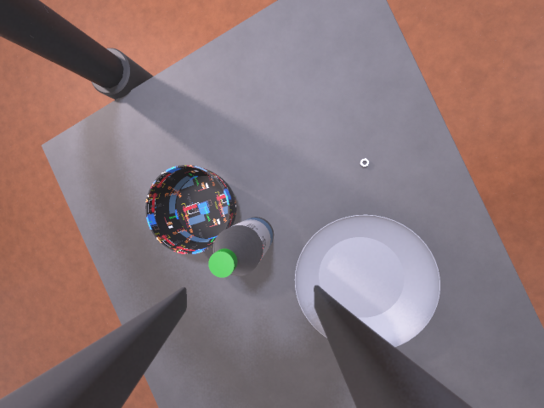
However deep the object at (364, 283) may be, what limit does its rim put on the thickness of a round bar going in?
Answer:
around 23 centimetres
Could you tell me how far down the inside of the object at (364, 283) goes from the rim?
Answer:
around 3 centimetres
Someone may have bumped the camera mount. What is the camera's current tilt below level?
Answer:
around 81 deg
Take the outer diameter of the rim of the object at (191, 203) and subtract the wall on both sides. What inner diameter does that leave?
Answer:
around 14 centimetres
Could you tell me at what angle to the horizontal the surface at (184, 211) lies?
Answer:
around 0 deg
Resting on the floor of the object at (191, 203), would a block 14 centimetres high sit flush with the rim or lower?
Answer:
nope
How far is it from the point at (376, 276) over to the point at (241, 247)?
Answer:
around 27 centimetres
